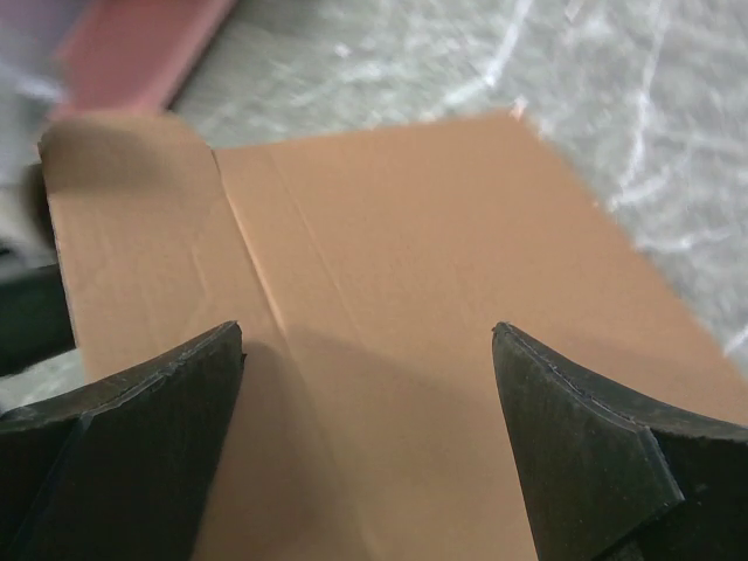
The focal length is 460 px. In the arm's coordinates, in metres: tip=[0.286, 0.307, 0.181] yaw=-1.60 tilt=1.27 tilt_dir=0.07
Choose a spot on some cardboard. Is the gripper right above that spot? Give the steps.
Cardboard: pixel (367, 256)
Spot straight below the gripper: (400, 358)
Gap right in the picture ≈ -0.016 m
Gap up in the picture ≈ 0.048 m
Picture right, in the arm's axes = (cos(yaw), sin(yaw)) = (cos(-1.60), sin(-1.60)) = (-0.029, -1.000)
Picture up, in the arm's axes = (-sin(yaw), cos(yaw)) = (1.000, -0.029)
Move = gap right × picture right + gap up × picture up = -0.016 × (-0.029, -1.000) + 0.048 × (1.000, -0.029) = (0.048, 0.015) m
New position = tip + move = (0.286, 0.307) + (0.048, 0.015) = (0.334, 0.322) m
Distance to move = √(0.048² + 0.015²) = 0.050 m
Lined up (within 0.02 m)? 0.050 ≥ 0.02, so no
